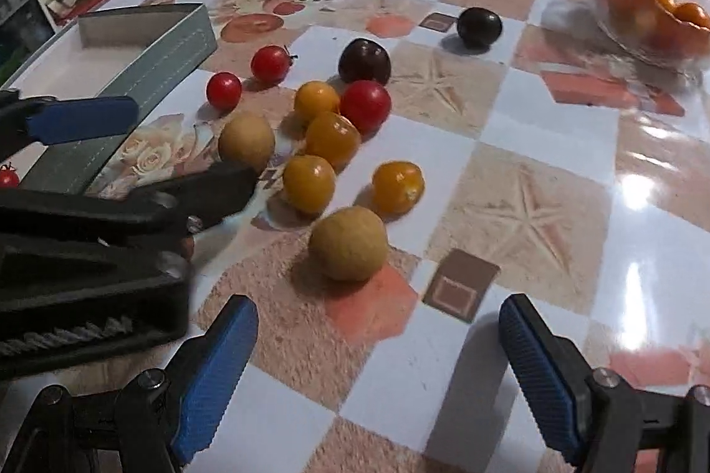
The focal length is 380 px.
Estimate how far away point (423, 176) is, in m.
0.157
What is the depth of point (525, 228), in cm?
13.9
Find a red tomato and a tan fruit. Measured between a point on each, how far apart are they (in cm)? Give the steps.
Red tomato: at (367, 103), depth ≈ 16.1 cm
Tan fruit: at (350, 247), depth ≈ 12.1 cm
Gap in the image plane ≈ 5.7 cm
Depth gap = 16.1 − 12.1 = 4.0 cm
Straight-line distance = √(gap in the image plane² + depth gap²) = √(5.7² + 4.0²) = 7.0 cm
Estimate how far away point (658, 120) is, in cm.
16.7
